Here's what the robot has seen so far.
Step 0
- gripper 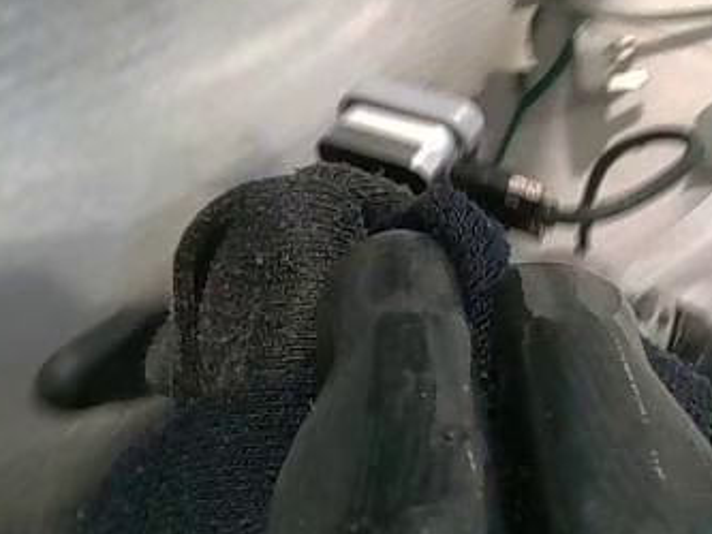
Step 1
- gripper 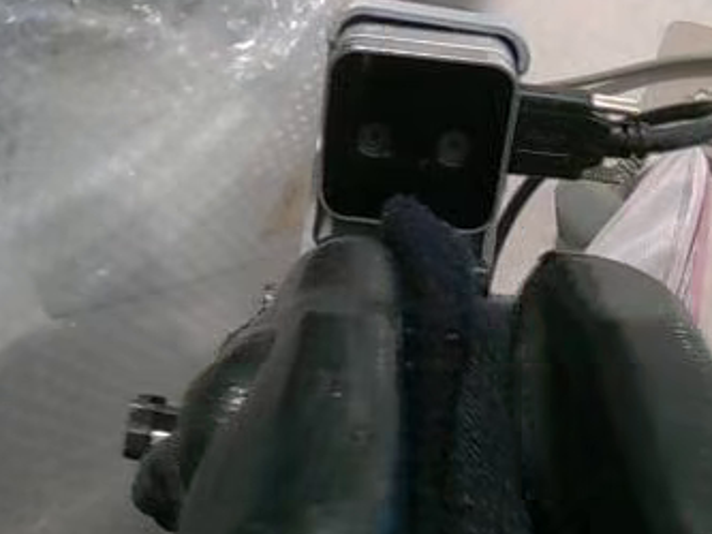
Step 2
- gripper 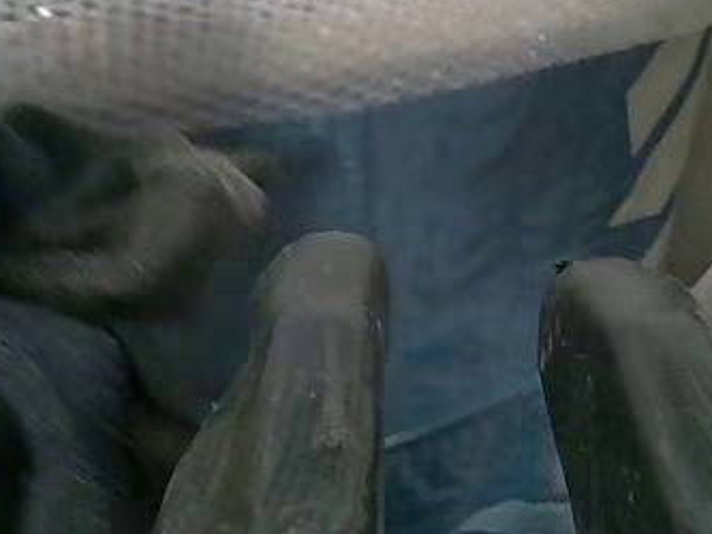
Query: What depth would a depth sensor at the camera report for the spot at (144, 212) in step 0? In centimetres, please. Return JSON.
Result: {"estimate_cm": 29.4}
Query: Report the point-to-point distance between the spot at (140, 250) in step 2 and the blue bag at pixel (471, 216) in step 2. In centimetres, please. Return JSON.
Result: {"estimate_cm": 28.7}
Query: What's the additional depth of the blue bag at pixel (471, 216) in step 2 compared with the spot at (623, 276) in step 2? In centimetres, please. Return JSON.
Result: {"estimate_cm": 32.5}
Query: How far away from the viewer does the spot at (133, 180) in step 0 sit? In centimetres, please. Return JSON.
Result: {"estimate_cm": 28.4}
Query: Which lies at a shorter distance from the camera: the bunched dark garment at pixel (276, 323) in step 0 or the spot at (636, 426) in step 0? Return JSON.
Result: {"estimate": "spot at (636, 426) in step 0"}
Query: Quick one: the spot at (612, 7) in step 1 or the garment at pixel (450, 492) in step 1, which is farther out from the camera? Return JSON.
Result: {"estimate": "spot at (612, 7) in step 1"}
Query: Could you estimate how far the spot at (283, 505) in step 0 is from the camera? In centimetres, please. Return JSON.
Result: {"estimate_cm": 6.5}
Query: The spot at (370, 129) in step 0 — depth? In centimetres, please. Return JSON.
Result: {"estimate_cm": 21.0}
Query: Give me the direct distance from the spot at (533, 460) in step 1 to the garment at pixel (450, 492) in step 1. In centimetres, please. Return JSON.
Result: {"estimate_cm": 0.8}
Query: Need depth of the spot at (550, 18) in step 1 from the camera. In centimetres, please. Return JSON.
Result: {"estimate_cm": 59.0}
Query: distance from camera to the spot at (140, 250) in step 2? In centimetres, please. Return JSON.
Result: {"estimate_cm": 13.9}
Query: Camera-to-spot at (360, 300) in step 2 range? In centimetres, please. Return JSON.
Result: {"estimate_cm": 8.1}
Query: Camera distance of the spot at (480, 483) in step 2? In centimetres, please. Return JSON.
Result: {"estimate_cm": 53.5}
